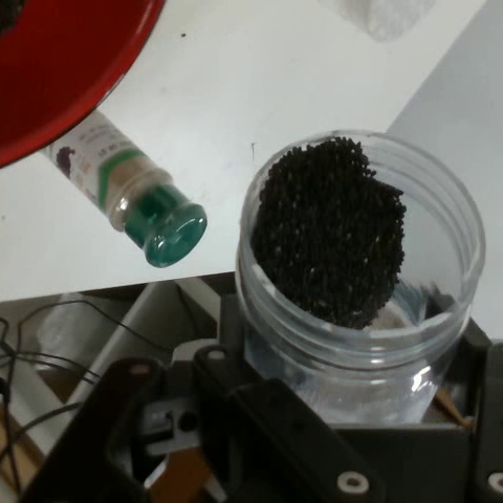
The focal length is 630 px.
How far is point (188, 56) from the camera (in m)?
0.379
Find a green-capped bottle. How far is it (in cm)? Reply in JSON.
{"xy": [136, 194], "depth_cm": 29.4}
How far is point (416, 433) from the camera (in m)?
0.117
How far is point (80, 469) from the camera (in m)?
0.105
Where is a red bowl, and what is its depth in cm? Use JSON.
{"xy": [26, 104], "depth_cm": 25.1}
